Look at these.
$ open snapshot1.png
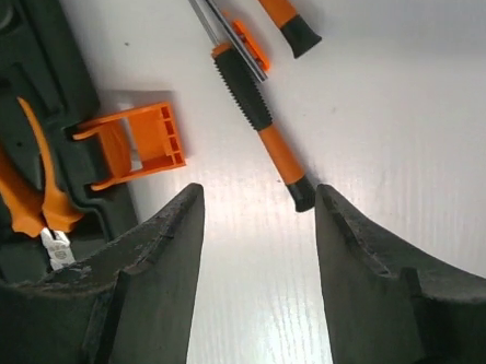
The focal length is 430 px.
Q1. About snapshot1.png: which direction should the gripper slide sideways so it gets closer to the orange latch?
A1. Left

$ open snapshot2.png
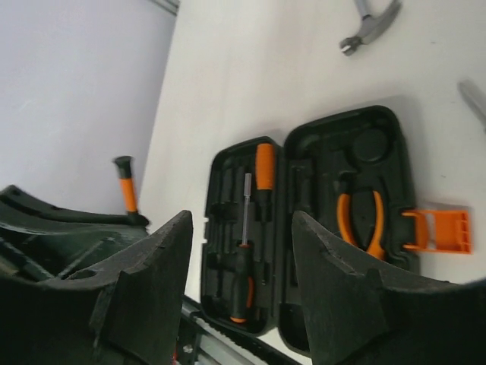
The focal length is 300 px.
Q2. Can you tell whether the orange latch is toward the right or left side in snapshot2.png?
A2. Right

